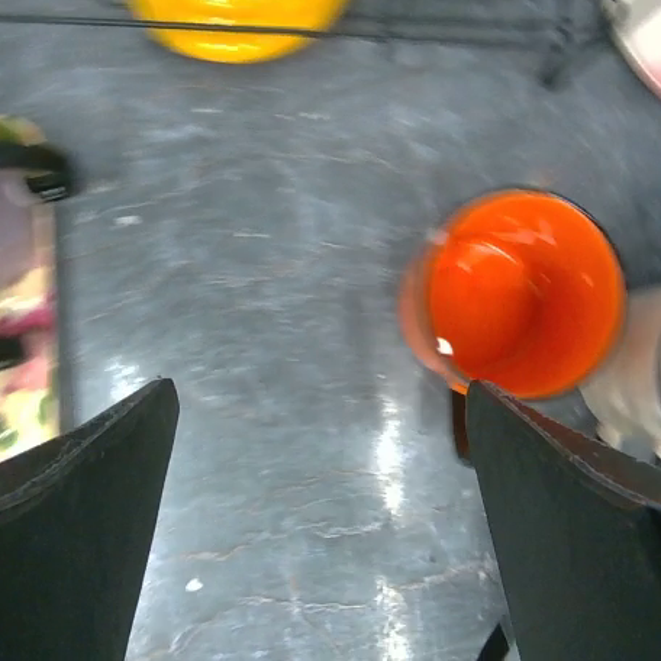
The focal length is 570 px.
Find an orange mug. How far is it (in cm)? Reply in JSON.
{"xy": [512, 302], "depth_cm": 31.1}
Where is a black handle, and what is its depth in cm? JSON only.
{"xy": [51, 186], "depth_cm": 29.2}
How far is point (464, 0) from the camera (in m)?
0.326
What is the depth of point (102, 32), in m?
0.321
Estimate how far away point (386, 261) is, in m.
0.318
